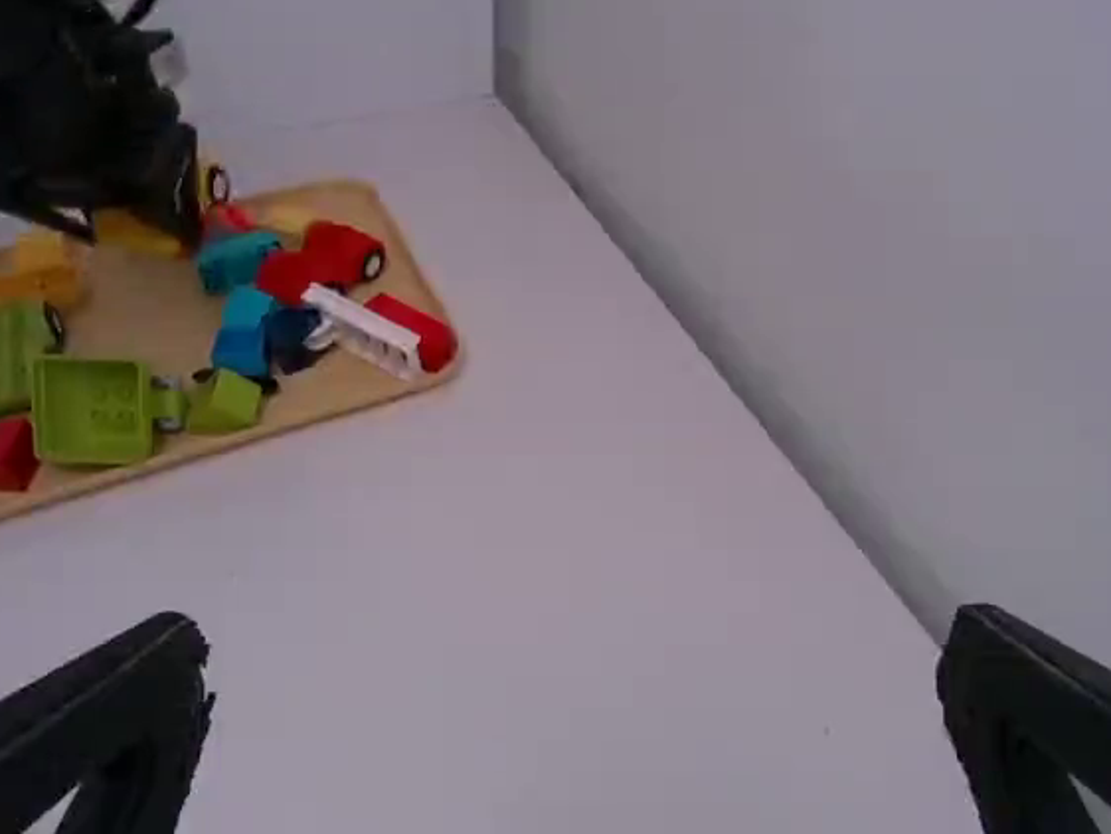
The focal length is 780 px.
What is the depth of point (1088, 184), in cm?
32.1
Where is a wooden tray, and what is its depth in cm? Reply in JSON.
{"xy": [149, 311], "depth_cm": 57.6}
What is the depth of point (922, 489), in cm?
45.1
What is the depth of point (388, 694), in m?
0.394
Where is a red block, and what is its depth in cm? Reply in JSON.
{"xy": [4, 467], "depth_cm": 44.7}
